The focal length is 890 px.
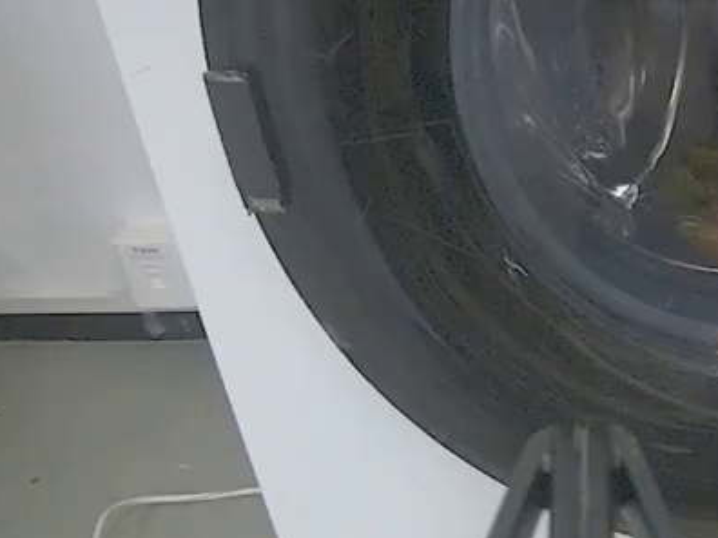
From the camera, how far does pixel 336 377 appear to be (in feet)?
1.642

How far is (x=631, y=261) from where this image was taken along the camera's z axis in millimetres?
452

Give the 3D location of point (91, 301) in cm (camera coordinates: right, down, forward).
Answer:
(-33.7, 4.9, 126.9)

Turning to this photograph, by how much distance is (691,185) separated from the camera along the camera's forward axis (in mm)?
428

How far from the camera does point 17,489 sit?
1.040m

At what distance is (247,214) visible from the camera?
0.463 meters

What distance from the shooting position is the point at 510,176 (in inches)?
17.20

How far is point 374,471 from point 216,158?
198 mm

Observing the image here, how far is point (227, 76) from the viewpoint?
39.9 cm

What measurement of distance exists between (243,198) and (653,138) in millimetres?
193

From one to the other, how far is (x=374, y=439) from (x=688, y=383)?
18.5 centimetres

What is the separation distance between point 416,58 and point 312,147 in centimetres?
5.9

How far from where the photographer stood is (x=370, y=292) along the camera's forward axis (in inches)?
16.94

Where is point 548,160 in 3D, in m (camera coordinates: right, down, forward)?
(0.091, -0.054, 0.435)

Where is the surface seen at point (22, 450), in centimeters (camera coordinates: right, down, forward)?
(-37.6, 21.2, 110.9)

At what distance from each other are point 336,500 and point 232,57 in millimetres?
273

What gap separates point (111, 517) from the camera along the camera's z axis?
3.143 ft
